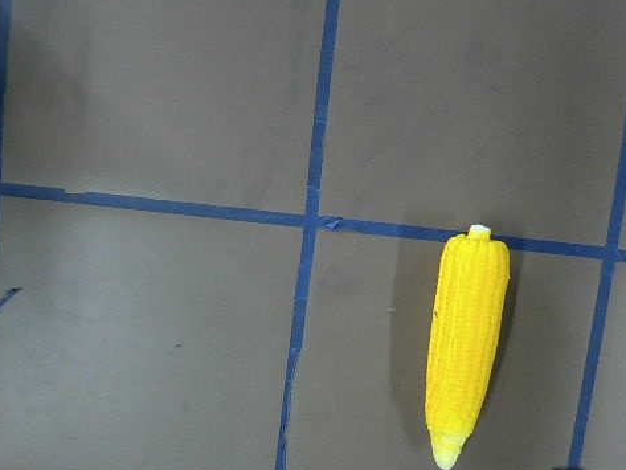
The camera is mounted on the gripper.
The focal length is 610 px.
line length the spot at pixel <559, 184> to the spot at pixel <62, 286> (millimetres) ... 393
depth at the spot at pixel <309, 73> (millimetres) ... 467
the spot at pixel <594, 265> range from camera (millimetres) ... 481
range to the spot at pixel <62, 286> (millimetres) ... 479
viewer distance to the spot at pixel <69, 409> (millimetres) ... 487
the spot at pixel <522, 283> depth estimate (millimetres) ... 482
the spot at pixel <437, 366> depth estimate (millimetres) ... 450
